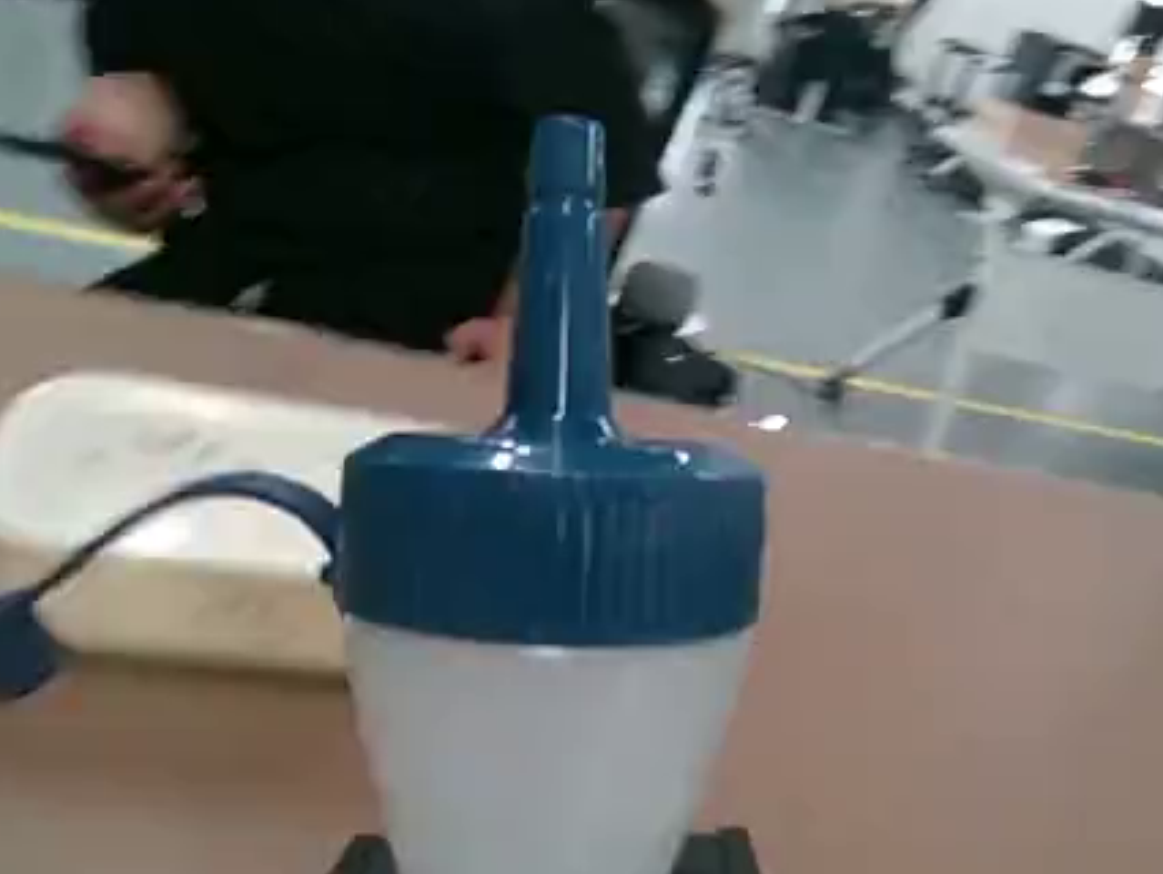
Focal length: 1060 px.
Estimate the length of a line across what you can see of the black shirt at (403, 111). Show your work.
Physical span ~ 45.9 cm
Opposite edges: (187, 111), (642, 111)
Span in the image = 642 - 187 = 455 px
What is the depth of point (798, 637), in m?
0.550
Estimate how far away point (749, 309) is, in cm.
327.7
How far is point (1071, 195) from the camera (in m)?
2.142
